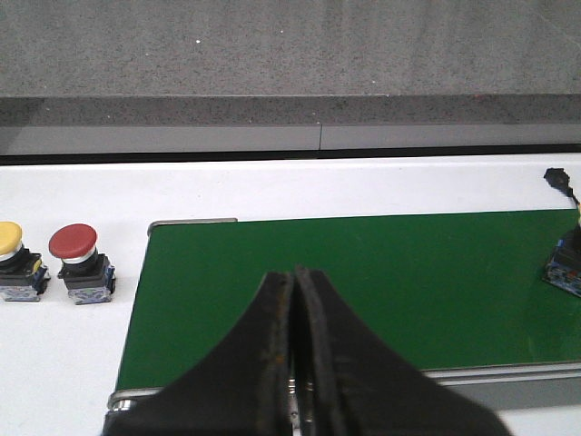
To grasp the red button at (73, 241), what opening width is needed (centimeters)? 3.7cm
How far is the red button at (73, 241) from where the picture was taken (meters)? 0.381m
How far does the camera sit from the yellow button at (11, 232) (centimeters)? 38.7cm
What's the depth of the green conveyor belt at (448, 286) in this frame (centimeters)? 35.7cm
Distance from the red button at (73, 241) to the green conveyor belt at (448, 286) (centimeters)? 31.3cm
